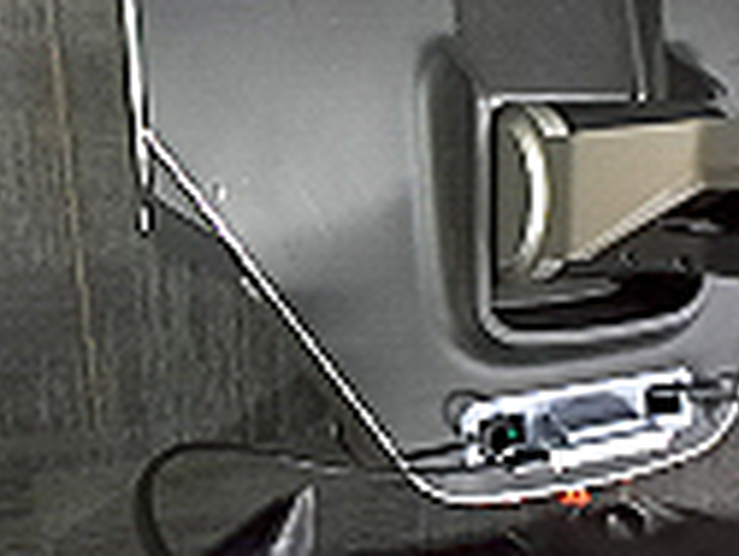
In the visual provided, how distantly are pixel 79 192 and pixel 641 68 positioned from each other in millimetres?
588

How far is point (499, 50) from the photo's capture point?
1.438 feet

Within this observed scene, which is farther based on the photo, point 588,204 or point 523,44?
point 523,44

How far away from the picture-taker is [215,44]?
0.357m

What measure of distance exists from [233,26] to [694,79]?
14.83 inches

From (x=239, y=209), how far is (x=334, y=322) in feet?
0.336

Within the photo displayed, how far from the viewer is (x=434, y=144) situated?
0.390m

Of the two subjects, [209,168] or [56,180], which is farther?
[56,180]

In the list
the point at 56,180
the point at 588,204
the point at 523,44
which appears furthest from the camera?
the point at 56,180

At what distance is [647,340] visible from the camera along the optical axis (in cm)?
44.7

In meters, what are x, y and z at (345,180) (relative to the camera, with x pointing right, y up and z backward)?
(-0.017, 0.070, -0.382)

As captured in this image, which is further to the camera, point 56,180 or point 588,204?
point 56,180

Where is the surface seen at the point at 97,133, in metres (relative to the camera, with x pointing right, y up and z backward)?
(-0.304, 0.162, -0.600)

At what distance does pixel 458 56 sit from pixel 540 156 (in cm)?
10.6

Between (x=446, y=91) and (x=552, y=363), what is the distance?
228mm

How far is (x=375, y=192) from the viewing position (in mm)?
388

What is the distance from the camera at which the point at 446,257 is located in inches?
15.53

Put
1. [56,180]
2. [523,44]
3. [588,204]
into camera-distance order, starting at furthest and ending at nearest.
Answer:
[56,180] > [523,44] > [588,204]

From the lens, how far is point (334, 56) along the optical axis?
0.376 m

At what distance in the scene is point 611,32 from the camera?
18.33 inches

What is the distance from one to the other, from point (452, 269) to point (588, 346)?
0.139 m

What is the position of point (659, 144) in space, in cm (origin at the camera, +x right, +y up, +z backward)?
(15.3, 7.0, -27.9)

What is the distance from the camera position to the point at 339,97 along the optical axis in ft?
1.242
